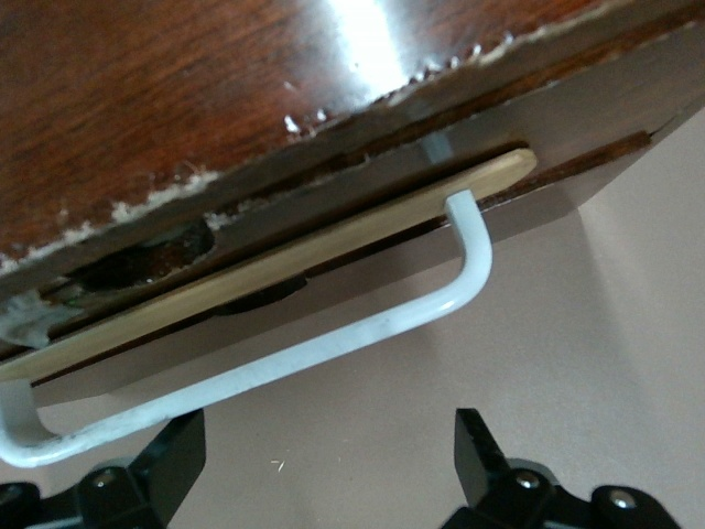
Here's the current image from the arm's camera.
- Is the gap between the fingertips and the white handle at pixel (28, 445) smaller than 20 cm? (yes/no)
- Yes
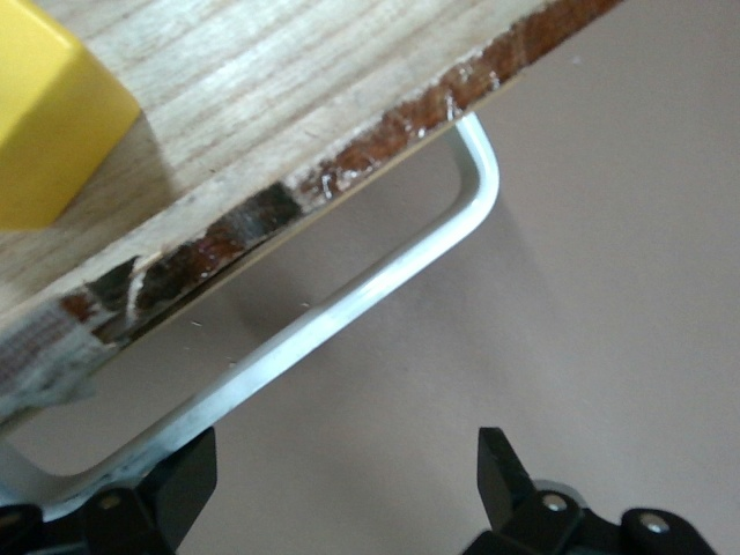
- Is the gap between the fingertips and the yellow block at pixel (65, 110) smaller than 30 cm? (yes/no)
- Yes
